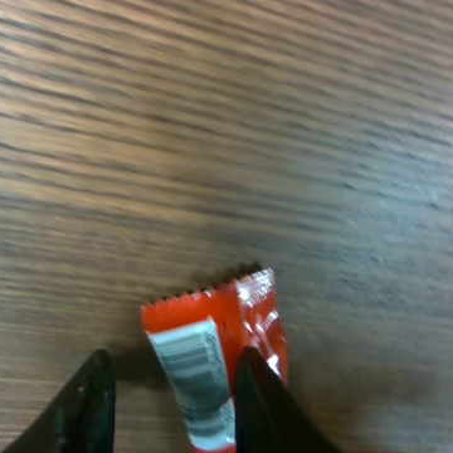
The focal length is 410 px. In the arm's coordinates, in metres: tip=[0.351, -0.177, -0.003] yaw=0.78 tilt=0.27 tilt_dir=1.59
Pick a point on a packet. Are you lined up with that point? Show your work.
Packet: pixel (203, 325)
Going straight down, the gripper lands at: (171, 364)
Error right in the picture ~ 0.008 m
Error up in the picture ~ 0.011 m
Picture right, in the arm's axes = (cos(yaw), sin(yaw)) = (cos(0.78), sin(0.78)) = (0.711, 0.703)
Picture up, in the arm's axes = (-sin(yaw), cos(yaw)) = (-0.703, 0.711)
Move = error right * picture right + error up * picture up = 0.008 * (0.711, 0.703) + 0.011 * (-0.703, 0.711) = (-0.002, 0.013) m
Target = tip + move = (0.351, -0.177) + (-0.002, 0.013) = (0.349, -0.164) m
Distance to move = sqrt((-0.002)**2 + 0.013**2) = 0.013 m
Lined up (within 0.02 m)? 0.013 < 0.02, so yes
